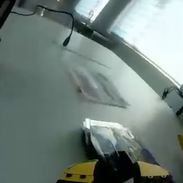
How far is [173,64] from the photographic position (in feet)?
4.160

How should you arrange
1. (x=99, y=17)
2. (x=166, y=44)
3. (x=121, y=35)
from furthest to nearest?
1. (x=99, y=17)
2. (x=121, y=35)
3. (x=166, y=44)

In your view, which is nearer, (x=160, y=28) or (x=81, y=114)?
(x=81, y=114)

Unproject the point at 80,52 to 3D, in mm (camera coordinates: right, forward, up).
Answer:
(-53, 573, 173)

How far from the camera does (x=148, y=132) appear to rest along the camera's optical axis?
31.1 cm

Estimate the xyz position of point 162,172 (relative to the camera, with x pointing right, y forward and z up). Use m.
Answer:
(0.050, 0.075, -0.059)

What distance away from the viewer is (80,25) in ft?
7.021

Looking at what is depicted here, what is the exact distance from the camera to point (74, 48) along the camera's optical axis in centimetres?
56.6

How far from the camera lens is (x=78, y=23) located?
2.223 m

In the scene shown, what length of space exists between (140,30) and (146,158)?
6.230 feet

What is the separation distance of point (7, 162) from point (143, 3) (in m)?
2.393

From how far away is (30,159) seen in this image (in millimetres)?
115

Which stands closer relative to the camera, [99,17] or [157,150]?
[157,150]

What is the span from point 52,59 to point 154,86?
1.312m

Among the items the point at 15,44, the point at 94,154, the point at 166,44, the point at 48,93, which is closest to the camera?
the point at 94,154

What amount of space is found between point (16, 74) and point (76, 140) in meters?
0.155

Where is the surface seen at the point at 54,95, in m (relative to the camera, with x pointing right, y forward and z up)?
(-0.064, 0.228, -0.007)

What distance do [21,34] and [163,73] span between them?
1.390 m

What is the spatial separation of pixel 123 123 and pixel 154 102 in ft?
1.344

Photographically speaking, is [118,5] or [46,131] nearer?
[46,131]

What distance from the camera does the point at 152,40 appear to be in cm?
152.9

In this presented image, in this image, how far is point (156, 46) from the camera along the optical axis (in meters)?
1.475

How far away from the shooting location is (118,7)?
2.089m
